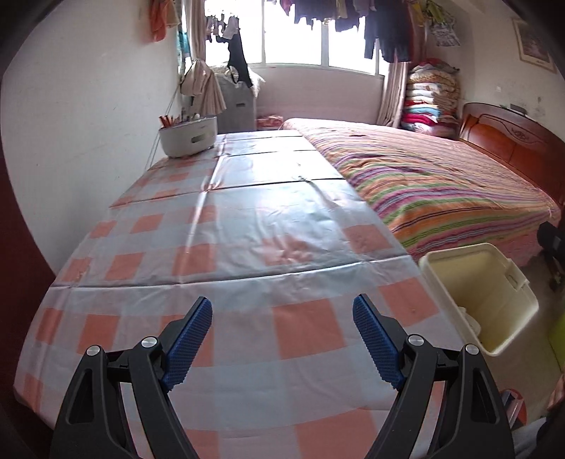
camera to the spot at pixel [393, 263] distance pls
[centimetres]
24.0 centimetres.
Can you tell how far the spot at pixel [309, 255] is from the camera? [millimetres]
258 millimetres.
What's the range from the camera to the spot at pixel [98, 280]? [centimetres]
21.3 centimetres.
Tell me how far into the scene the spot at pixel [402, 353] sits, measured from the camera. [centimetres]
6.7 centimetres.
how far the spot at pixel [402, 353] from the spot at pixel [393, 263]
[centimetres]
19.6 centimetres.
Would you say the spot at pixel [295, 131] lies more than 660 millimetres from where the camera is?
Yes.
